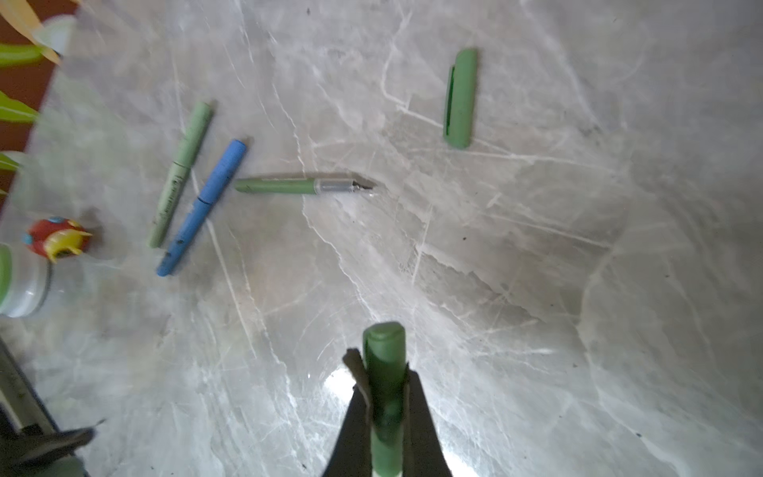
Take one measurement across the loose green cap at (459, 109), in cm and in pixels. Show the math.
Actual size ≈ 6.0 cm
Opposite edges: (456, 148), (465, 48)
Apparent size = √((465 - 456)² + (148 - 48)²) = 100 px
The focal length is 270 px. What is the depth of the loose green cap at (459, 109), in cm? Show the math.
Depth = focal length × actual size / apparent size = 270 × 6.0 / 100 = 16.2 cm
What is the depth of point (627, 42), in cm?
15.2
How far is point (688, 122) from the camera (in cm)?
13.9
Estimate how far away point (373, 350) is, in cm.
8.4
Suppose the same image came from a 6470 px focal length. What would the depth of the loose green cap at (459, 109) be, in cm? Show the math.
Depth = focal length × actual size / apparent size = 6470 × 6.0 / 100 = 388.2 cm
